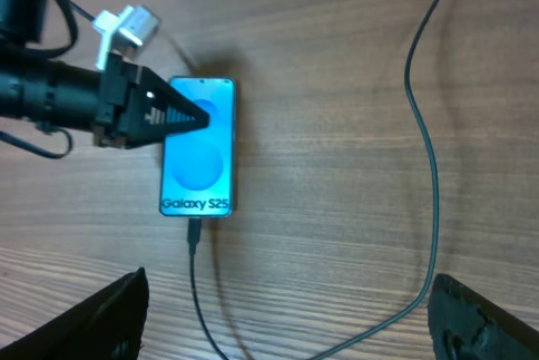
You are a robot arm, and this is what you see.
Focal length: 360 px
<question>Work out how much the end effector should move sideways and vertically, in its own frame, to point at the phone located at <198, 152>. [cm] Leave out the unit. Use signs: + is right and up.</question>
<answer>[-8.9, -7.0]</answer>
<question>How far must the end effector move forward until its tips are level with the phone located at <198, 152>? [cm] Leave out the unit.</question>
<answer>25.3</answer>
